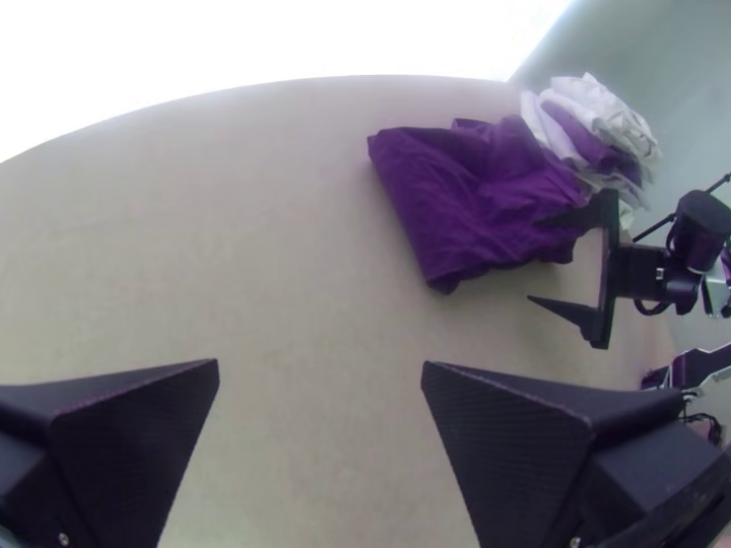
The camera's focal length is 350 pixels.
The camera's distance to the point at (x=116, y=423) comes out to 5.0 cm.
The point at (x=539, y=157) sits 40.5 cm from the camera.
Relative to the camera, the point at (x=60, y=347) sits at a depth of 19.5 cm.
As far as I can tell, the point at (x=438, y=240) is 34.1 cm from the camera.
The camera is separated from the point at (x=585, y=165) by 50.0 cm.
